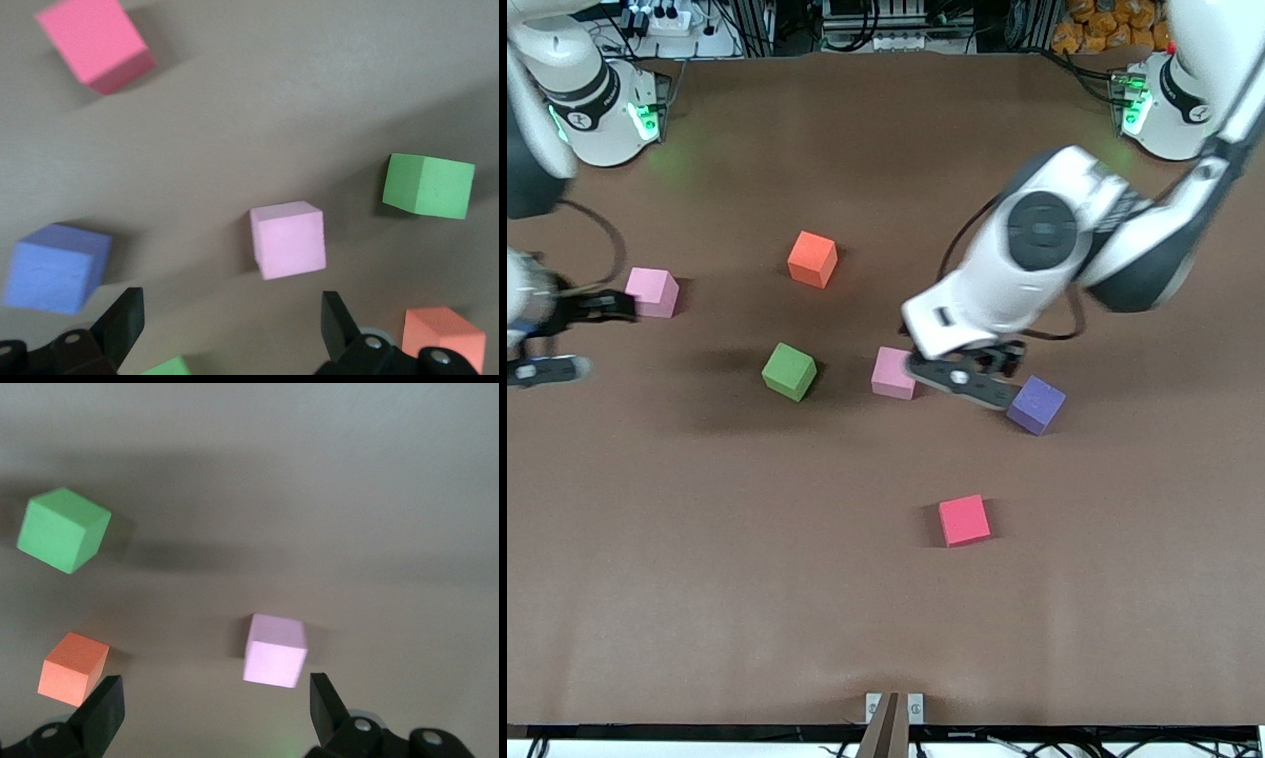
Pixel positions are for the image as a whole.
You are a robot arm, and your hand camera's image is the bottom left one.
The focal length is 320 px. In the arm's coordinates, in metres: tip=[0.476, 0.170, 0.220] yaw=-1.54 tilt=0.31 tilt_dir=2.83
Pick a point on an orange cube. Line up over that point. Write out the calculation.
Orange cube: pixel (72, 667)
Where the gripper would land: (247, 538)
Gap right in the image ≈ -0.224 m
Gap up in the image ≈ -0.164 m
Image right, in the arm's axes = (cos(yaw), sin(yaw)) = (cos(-1.54), sin(-1.54)) = (0.031, -1.000)
Image up, in the arm's axes = (-sin(yaw), cos(yaw)) = (1.000, 0.031)
Move = gap right · image right + gap up · image up = -0.224 · (0.031, -1.000) + (-0.164) · (1.000, 0.031) = (-0.171, 0.219) m
Goal = tip + move = (0.476, 0.170) + (-0.171, 0.219) = (0.305, 0.389) m
Distance to move = √((-0.171)² + 0.219²) = 0.278 m
Lined up to begin with (within 0.02 m)? 0.278 ≥ 0.02, so no
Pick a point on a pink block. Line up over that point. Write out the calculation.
Pink block: pixel (275, 650)
Where the gripper would land: (247, 538)
Gap right in the image ≈ 0.035 m
Gap up in the image ≈ -0.117 m
Image right, in the arm's axes = (cos(yaw), sin(yaw)) = (cos(-1.54), sin(-1.54)) = (0.031, -1.000)
Image up, in the arm's axes = (-sin(yaw), cos(yaw)) = (1.000, 0.031)
Move = gap right · image right + gap up · image up = 0.035 · (0.031, -1.000) + (-0.117) · (1.000, 0.031) = (-0.116, -0.039) m
Goal = tip + move = (0.476, 0.170) + (-0.116, -0.039) = (0.360, 0.131) m
Distance to move = √((-0.116)² + (-0.039)²) = 0.122 m
Lined up to begin with (within 0.02 m)? 0.122 ≥ 0.02, so no
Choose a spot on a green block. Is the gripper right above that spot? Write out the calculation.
Green block: pixel (63, 529)
Where the gripper would land: (247, 538)
Gap right in the image ≈ -0.185 m
Gap up in the image ≈ 0.025 m
Image right, in the arm's axes = (cos(yaw), sin(yaw)) = (cos(-1.54), sin(-1.54)) = (0.031, -1.000)
Image up, in the arm's axes = (-sin(yaw), cos(yaw)) = (1.000, 0.031)
Move = gap right · image right + gap up · image up = -0.185 · (0.031, -1.000) + 0.025 · (1.000, 0.031) = (0.019, 0.186) m
Goal = tip + move = (0.476, 0.170) + (0.019, 0.186) = (0.495, 0.356) m
Distance to move = √(0.019² + 0.186²) = 0.187 m
Lined up (within 0.02 m)? 0.187 ≥ 0.02, so no
